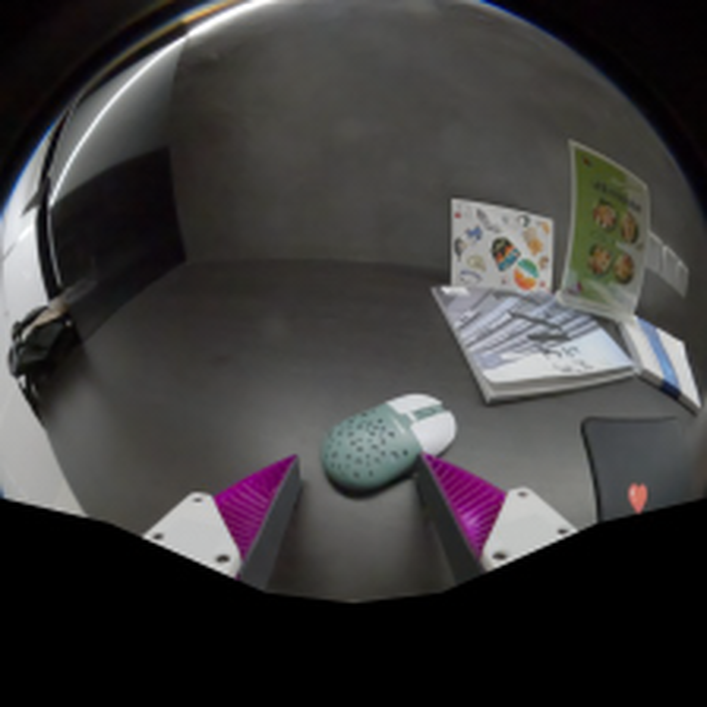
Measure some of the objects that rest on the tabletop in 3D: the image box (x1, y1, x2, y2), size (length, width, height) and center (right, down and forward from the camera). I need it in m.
1. green and white computer mouse: [322, 395, 458, 492], [0.100, 0.048, 0.039], [0.028, 0.066, 0.190] m

